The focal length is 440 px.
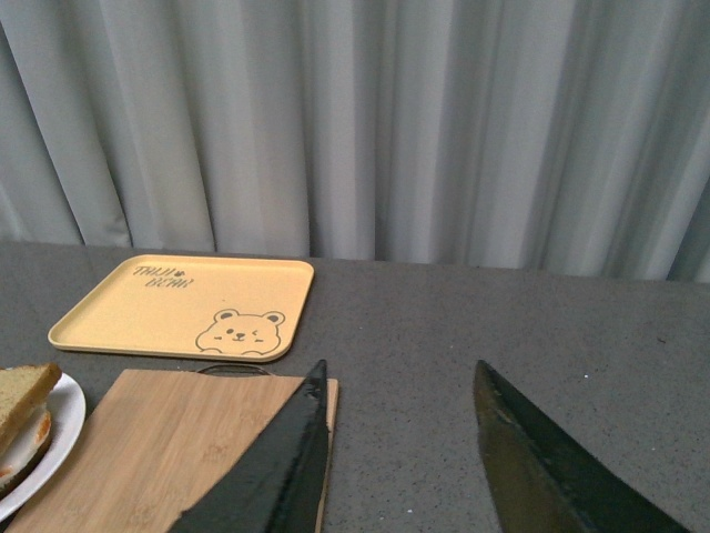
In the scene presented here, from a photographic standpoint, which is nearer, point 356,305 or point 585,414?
point 585,414

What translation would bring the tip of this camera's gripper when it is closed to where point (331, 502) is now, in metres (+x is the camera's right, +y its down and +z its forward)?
(-0.028, 0.171, 0.268)

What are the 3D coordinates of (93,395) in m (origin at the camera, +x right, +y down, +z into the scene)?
(-0.283, 0.134, 0.474)

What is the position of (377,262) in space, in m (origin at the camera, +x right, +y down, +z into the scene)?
(0.037, -0.015, 0.733)

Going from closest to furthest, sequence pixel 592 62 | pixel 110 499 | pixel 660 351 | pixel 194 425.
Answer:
pixel 110 499 < pixel 194 425 < pixel 660 351 < pixel 592 62

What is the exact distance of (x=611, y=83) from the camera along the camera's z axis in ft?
1.941

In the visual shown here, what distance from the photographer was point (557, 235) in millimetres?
721

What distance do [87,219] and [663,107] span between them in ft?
2.934

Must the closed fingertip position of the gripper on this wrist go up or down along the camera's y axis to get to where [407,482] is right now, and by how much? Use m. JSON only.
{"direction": "down", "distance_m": 0.161}

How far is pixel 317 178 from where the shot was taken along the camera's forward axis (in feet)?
2.278

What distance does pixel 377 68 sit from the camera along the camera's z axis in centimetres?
61.3

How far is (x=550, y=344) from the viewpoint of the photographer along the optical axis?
544mm

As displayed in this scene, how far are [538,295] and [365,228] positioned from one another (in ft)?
0.923

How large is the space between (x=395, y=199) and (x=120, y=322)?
439mm

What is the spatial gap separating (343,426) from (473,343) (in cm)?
20.2

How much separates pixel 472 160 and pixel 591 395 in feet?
1.231

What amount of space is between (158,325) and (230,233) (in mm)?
223

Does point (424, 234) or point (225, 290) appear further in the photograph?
point (424, 234)

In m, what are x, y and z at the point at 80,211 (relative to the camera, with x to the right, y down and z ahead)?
(-0.459, -0.101, 0.731)

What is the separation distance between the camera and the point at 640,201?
2.195 feet

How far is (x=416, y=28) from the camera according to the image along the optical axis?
58.3 cm

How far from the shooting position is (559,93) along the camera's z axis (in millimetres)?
589

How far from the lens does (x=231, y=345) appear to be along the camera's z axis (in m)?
0.542

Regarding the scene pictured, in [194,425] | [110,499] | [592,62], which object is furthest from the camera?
[592,62]

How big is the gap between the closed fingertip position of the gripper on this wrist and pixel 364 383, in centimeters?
40.0

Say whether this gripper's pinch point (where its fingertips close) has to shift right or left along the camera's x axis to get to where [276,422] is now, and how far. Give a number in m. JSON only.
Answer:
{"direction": "left", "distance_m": 0.022}

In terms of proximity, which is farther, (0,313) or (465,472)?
(0,313)
